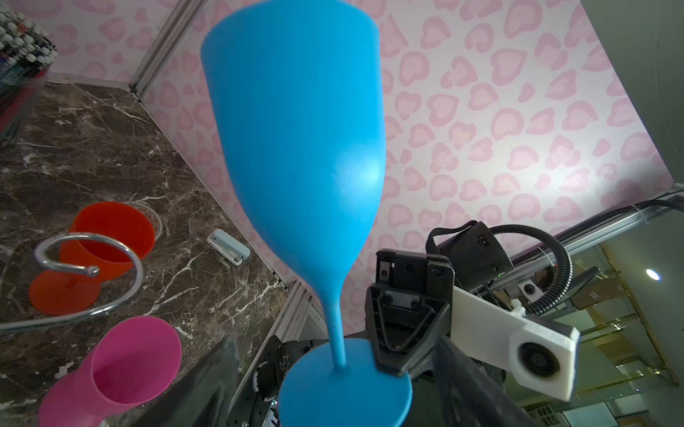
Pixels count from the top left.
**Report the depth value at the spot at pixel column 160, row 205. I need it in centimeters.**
Estimated at 55.2 cm.

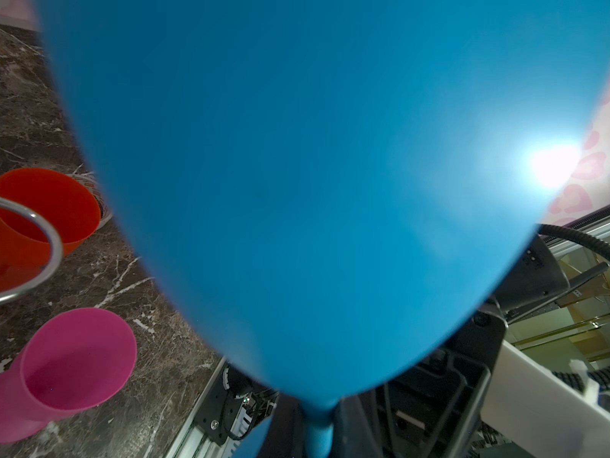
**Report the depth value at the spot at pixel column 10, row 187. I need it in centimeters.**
Estimated at 27.1 cm.

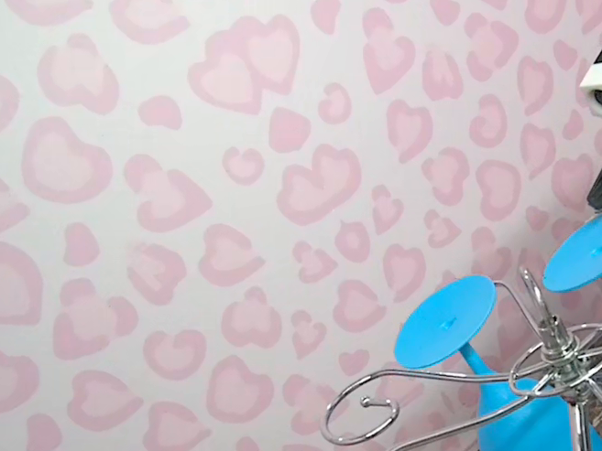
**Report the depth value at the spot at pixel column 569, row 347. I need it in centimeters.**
Estimated at 26.6 cm.

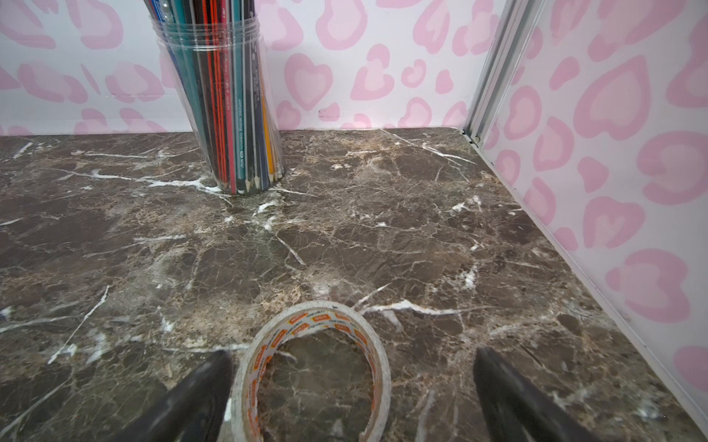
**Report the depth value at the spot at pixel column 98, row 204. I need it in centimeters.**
Estimated at 26.6 cm.

